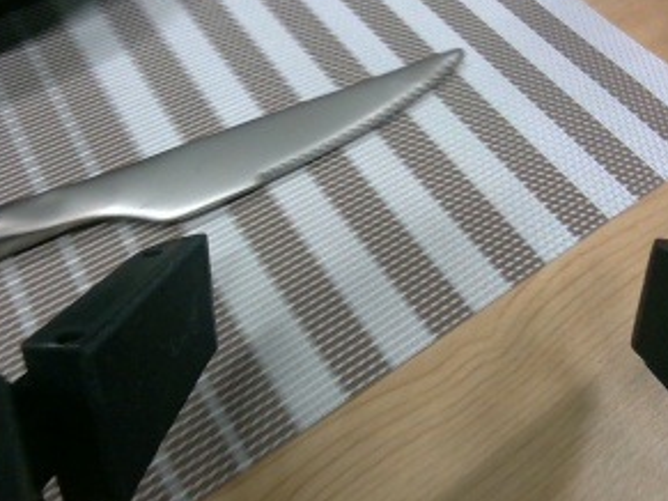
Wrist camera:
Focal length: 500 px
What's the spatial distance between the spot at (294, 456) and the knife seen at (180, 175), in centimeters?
approximately 7.1cm
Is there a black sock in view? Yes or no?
no
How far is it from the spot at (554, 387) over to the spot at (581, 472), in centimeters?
approximately 1.7cm
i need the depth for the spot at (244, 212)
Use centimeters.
approximately 12.6cm
